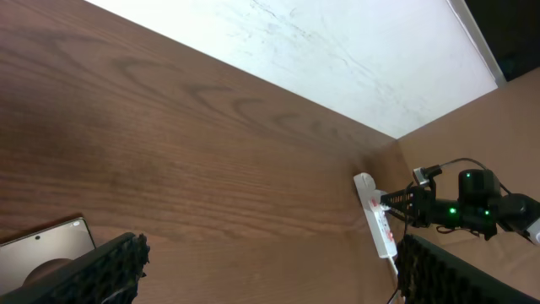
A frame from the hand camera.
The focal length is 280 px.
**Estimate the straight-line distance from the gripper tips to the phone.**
26.0 cm

